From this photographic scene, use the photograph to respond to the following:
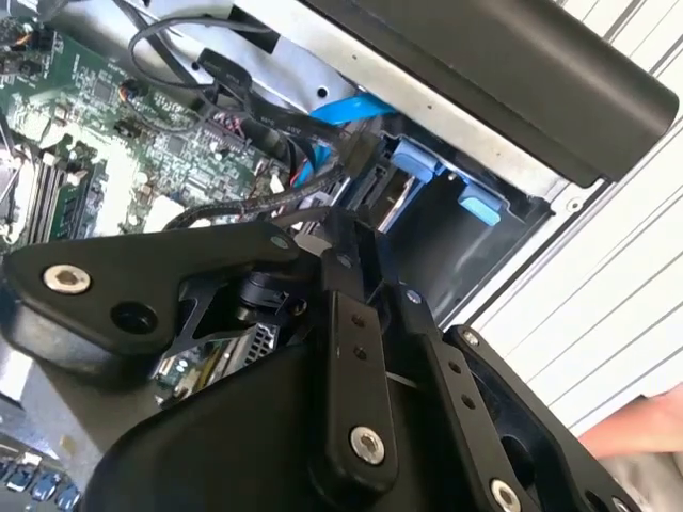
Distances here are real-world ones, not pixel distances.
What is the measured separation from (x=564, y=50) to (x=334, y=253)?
93mm

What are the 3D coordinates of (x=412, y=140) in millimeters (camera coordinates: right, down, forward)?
(27, -42, 156)

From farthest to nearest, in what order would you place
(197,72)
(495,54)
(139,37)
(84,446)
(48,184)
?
(48,184), (197,72), (139,37), (495,54), (84,446)

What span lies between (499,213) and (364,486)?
12.5 cm

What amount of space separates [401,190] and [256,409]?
120mm

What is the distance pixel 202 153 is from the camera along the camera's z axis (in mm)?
312

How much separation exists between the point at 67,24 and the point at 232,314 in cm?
30.1

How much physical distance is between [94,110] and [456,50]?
0.283 m

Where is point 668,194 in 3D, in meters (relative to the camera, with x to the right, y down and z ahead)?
(0.233, -0.042, 0.296)

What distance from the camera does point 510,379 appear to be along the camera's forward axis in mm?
110

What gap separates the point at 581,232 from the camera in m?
0.320

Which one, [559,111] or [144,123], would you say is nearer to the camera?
[559,111]

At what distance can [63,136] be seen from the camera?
0.318 meters

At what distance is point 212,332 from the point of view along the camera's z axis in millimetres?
104

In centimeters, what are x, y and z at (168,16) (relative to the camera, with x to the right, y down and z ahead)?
(-8.1, -11.2, 19.8)

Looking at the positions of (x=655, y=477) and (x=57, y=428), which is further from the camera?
(x=655, y=477)

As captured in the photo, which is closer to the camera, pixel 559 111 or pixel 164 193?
pixel 559 111

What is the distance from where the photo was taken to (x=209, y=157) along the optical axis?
0.313m

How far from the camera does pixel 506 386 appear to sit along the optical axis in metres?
0.106

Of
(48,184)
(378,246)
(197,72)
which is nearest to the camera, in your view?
(378,246)

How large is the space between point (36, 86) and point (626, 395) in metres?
0.562

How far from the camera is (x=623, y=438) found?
0.558 metres

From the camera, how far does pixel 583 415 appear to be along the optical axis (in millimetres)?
416
